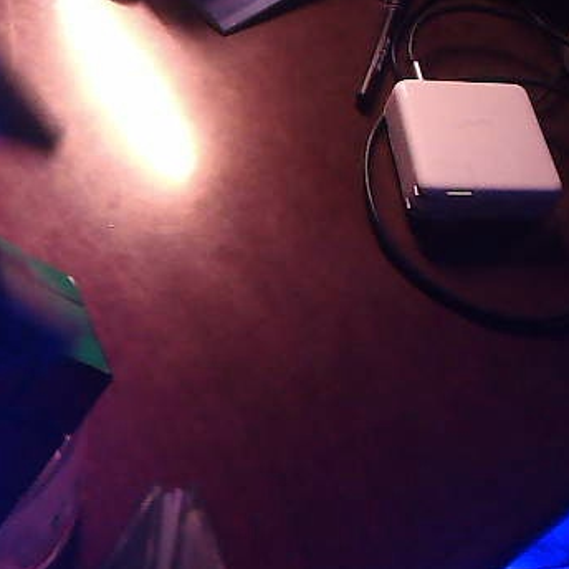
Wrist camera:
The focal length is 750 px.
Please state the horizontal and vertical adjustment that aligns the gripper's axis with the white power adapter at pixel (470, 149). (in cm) The gripper should go 12.4 centimeters right and 10.2 centimeters down.
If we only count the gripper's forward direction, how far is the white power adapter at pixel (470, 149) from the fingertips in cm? 29.7 centimeters along the approach axis.
